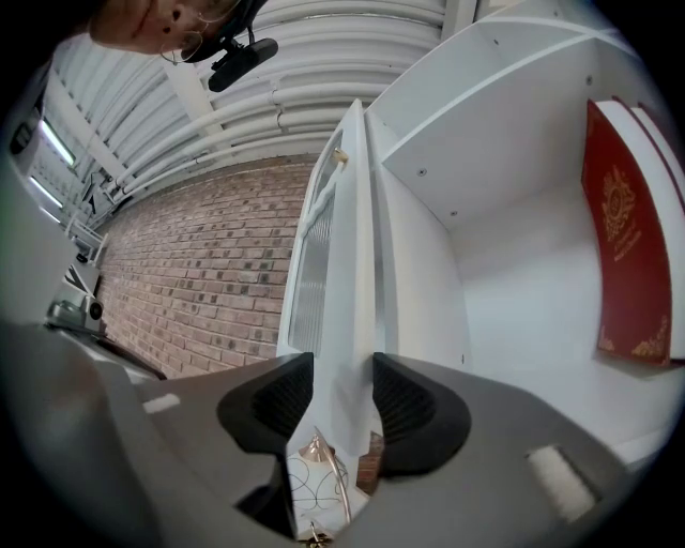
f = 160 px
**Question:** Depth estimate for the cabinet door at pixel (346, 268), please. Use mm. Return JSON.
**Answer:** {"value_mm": 128}

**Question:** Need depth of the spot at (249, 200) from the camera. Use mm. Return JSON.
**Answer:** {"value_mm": 857}

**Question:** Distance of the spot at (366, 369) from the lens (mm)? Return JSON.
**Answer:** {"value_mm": 99}

